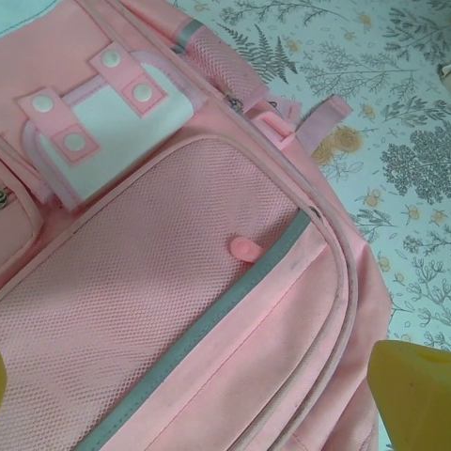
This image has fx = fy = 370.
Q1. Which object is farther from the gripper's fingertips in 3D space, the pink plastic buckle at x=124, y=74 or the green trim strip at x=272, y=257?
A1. pink plastic buckle

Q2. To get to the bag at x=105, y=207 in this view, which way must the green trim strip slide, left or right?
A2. left

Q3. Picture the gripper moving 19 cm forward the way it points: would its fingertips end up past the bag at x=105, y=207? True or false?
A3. true

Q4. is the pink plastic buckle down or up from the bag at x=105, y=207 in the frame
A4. up

